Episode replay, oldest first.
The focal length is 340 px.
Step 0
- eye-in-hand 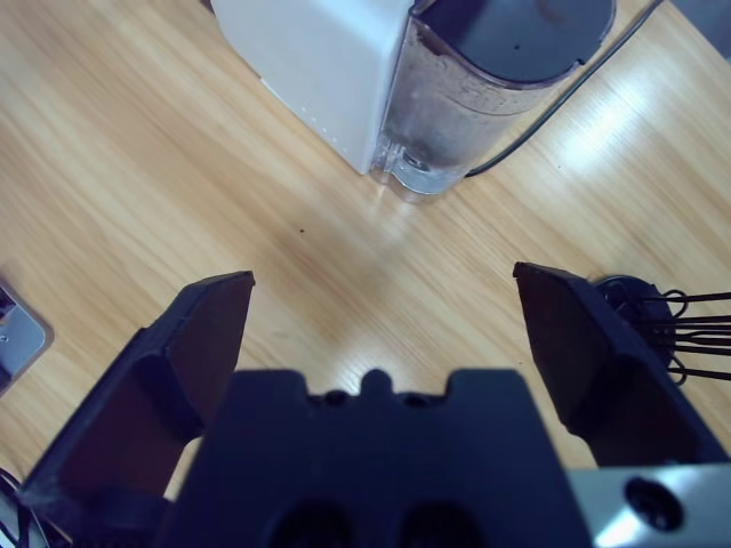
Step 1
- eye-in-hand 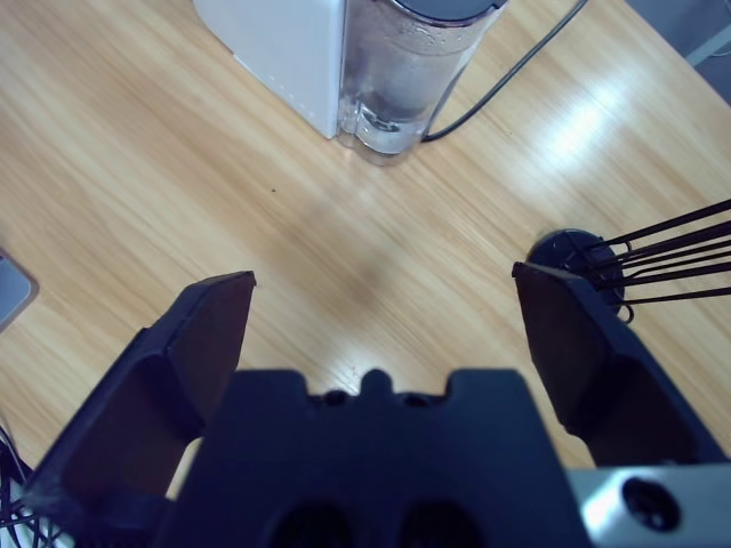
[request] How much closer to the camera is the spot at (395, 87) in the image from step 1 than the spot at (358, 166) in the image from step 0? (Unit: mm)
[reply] 61
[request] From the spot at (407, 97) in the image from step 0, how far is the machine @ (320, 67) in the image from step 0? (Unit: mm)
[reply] 70
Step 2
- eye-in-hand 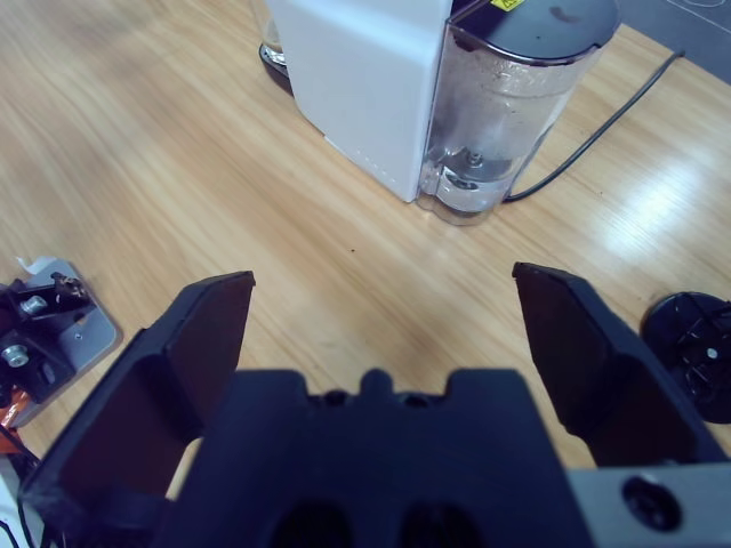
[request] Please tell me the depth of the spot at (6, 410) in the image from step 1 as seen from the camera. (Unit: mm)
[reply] 263
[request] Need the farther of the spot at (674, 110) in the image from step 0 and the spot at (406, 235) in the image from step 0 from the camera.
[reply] spot at (674, 110) in the image from step 0
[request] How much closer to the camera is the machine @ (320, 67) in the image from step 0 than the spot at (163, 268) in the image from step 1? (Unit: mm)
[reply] 76
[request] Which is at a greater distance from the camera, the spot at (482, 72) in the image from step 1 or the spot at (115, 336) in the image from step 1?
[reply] spot at (482, 72) in the image from step 1
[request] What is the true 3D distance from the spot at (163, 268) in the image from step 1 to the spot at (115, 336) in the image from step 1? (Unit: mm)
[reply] 67
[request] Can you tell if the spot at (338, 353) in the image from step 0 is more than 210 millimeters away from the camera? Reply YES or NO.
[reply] YES.
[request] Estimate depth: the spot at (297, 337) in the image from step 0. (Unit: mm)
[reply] 289
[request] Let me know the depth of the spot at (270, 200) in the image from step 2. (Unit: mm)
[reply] 341
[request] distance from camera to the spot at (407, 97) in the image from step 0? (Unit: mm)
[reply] 192
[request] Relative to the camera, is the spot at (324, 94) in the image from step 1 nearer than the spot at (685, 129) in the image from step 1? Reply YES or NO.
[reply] YES.
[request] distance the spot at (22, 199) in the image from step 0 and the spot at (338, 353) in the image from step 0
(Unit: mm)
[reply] 291
